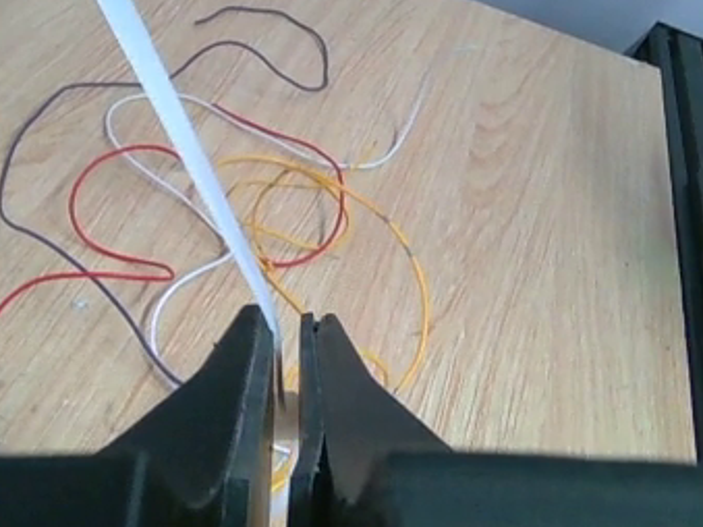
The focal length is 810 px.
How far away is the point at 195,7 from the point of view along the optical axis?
1.678ft

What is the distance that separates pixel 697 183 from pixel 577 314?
16.2 cm

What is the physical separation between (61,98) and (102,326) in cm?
15.2

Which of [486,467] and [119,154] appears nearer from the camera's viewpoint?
[486,467]

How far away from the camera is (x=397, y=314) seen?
37.8cm

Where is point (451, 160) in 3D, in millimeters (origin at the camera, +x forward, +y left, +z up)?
(474, -57, 59)

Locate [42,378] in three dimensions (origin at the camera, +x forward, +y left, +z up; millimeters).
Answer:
(300, 117, -44)

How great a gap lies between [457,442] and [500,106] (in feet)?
0.868

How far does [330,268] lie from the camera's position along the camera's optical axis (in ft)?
1.265

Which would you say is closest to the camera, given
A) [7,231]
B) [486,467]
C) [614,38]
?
[486,467]

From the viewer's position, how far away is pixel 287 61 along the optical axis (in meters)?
0.497

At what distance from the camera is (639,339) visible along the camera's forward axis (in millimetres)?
414

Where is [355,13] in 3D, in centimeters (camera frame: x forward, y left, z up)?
(56.2, -0.2, 17.4)

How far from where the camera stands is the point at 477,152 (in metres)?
0.487

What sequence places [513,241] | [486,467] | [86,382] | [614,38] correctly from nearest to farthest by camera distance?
[486,467]
[86,382]
[513,241]
[614,38]

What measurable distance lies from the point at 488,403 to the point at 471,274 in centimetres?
7.6

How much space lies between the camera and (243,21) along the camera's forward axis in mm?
515

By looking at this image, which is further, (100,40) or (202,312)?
(100,40)

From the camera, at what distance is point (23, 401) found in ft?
0.955

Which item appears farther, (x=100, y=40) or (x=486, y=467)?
(x=100, y=40)

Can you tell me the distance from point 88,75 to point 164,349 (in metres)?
0.187

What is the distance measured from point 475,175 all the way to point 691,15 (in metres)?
0.332

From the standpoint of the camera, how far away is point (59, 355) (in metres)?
0.308
